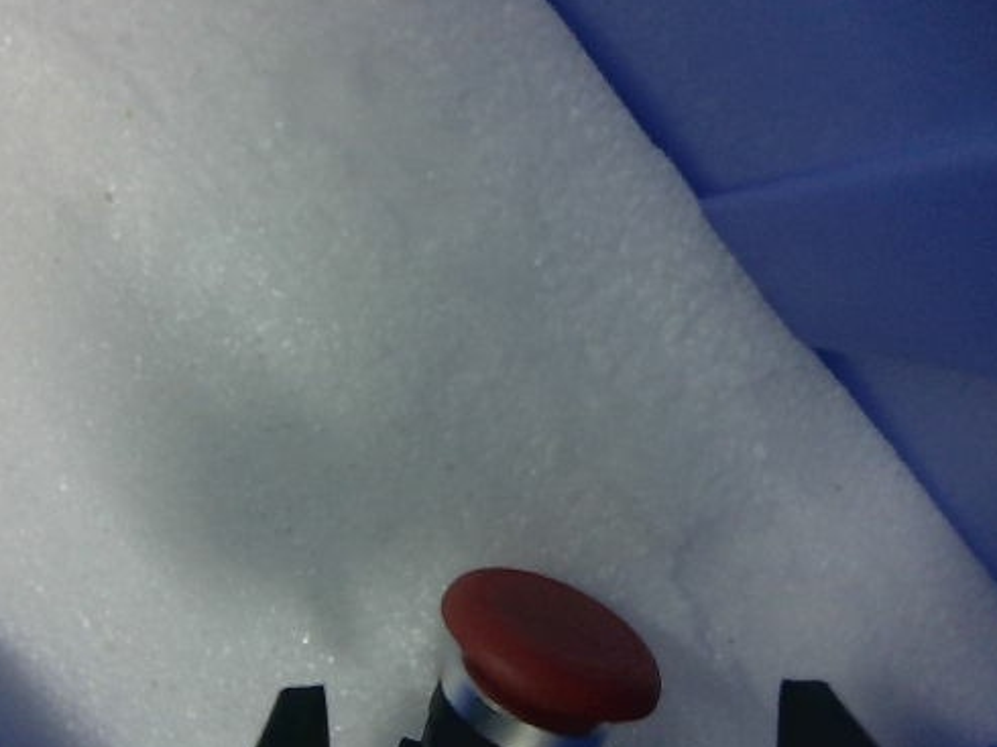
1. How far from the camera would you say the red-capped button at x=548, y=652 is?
0.148 meters
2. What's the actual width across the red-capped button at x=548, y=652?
0.037 meters
